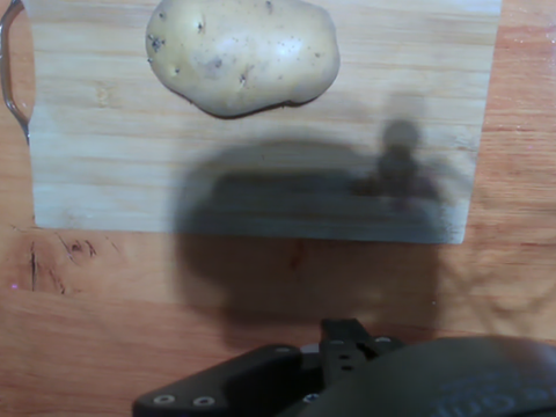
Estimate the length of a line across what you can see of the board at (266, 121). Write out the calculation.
Physical size ≈ 33.1 cm
Edge pixels: (30, 121), (482, 121)
Size in pixels = 482 − 30 = 452 px
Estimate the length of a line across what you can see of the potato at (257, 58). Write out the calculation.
Physical size ≈ 11.9 cm
Edge pixels: (148, 58), (338, 58)
Size in pixels = 338 − 148 = 190 px
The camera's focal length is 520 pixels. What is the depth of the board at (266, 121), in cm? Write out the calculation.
Distance = focal length × physical size ÷ size in pixels = 520 × 33.1 ÷ 452 = 38.1 cm
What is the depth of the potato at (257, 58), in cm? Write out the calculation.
Distance = focal length × physical size ÷ size in pixels = 520 × 11.9 ÷ 190 = 32.6 cm
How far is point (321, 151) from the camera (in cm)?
39.1
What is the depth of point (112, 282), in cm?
42.6
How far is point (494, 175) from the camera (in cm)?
40.4
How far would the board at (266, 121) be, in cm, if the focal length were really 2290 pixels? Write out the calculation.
Distance = focal length × physical size ÷ size in pixels = 2290 × 33.1 ÷ 452 = 167.7 cm
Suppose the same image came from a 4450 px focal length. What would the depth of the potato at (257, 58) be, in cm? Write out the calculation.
Distance = focal length × physical size ÷ size in pixels = 4450 × 11.9 ÷ 190 = 278.7 cm
